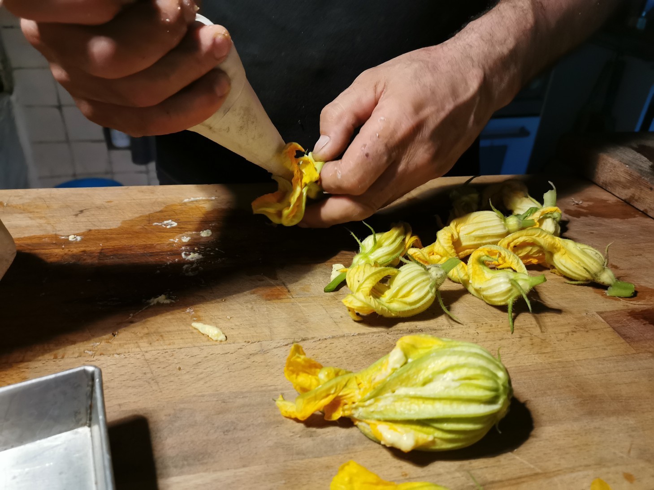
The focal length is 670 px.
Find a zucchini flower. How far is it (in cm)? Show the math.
Location: (407, 394)
Opposite edges: (280, 396), (511, 394)
Apparent span = √((511 − 280)² + (396 − 394)²) = 231 px
Actual span ≈ 13.0 cm
Depth = focal length × actual span / apparent span = 670 × 13.0 / 231 = 37.7 cm
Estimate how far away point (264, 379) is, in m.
0.406
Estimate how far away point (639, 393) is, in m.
0.412
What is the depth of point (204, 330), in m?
0.433
